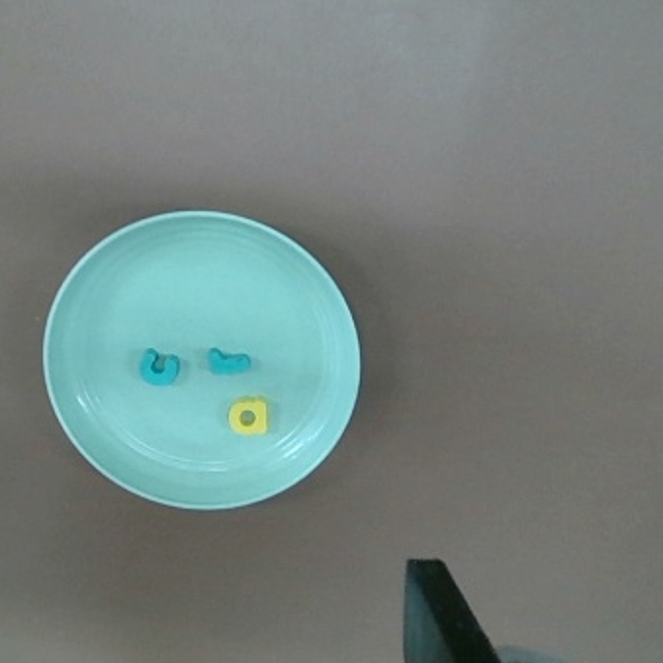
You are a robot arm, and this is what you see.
How far laterally do the gripper fingers have to travel to be aligned with the green plate at 88,380?
It's 8.4 cm left.
How far to go forward till I'm level with the green plate at 88,380?
33.0 cm ahead.
